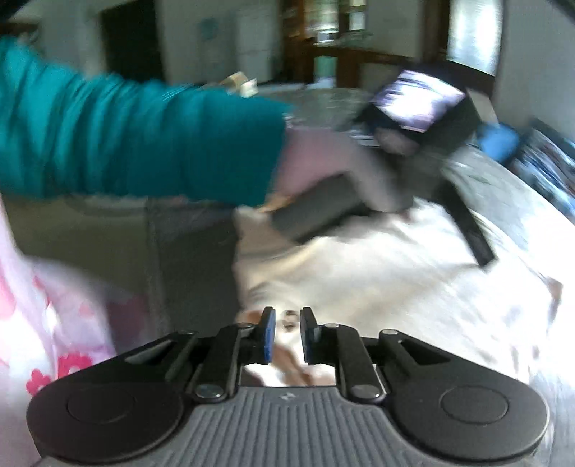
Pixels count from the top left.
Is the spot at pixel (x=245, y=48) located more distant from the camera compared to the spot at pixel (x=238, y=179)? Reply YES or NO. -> YES
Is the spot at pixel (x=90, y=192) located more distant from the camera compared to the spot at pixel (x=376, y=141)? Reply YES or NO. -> YES
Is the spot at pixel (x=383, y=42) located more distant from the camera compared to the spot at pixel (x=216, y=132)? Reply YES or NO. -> YES
